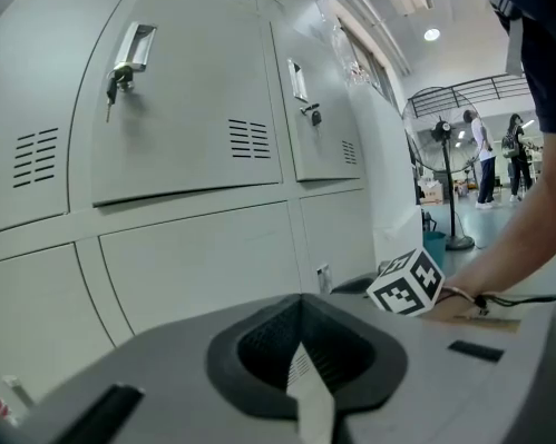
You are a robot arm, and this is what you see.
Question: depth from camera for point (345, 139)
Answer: Approximately 444 mm.

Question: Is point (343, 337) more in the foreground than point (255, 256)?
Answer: Yes.

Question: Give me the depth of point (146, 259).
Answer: The camera is 167 mm from point (146, 259).

